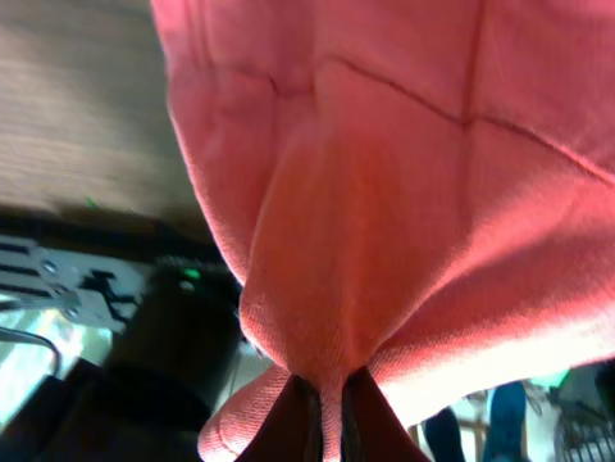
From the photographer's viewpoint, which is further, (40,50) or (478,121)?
(40,50)

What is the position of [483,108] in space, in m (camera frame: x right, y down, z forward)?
(0.076, -0.053, 0.175)

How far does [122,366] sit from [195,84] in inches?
5.89

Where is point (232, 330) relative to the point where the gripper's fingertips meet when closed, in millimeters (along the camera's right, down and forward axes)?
(-46, 22, 140)

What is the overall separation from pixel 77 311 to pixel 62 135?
114 mm

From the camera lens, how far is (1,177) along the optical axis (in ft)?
0.858

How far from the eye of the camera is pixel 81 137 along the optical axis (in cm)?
23.1

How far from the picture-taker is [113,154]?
234 millimetres

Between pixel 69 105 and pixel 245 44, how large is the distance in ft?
0.335

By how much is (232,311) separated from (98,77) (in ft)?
0.452

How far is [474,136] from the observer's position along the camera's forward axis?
17.9cm

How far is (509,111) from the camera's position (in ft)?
0.567

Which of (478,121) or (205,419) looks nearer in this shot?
(478,121)

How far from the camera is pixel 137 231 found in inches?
10.48

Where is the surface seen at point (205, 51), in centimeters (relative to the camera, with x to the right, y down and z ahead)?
(-4.5, -8.0, 18.8)

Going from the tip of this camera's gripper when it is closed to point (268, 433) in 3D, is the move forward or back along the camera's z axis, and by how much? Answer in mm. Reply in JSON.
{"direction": "back", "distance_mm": 34}

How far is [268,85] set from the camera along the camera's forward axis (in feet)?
0.639

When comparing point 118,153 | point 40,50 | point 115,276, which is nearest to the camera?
point 40,50

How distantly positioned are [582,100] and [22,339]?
31.3 centimetres

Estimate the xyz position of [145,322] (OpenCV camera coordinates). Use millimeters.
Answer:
(-89, 50, 233)

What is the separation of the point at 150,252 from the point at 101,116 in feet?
0.257

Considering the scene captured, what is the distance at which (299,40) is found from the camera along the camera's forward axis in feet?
0.600

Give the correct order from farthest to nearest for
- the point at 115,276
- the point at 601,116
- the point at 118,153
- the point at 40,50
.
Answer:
the point at 115,276
the point at 118,153
the point at 40,50
the point at 601,116

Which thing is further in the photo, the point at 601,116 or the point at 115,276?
the point at 115,276

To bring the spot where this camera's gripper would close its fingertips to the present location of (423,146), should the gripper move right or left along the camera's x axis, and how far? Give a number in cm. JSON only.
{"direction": "right", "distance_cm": 4.8}

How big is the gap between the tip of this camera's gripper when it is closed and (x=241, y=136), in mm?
134

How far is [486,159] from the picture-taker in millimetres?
179
